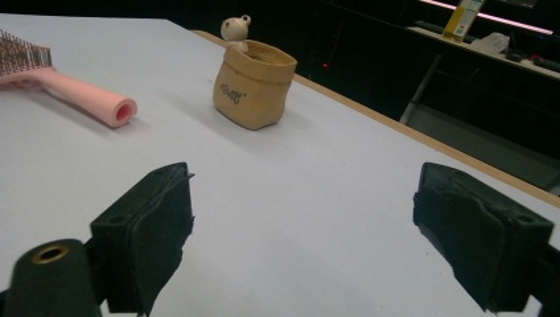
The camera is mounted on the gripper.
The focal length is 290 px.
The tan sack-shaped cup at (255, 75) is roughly 7.6 cm across.
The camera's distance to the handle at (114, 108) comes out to 24.6 cm.
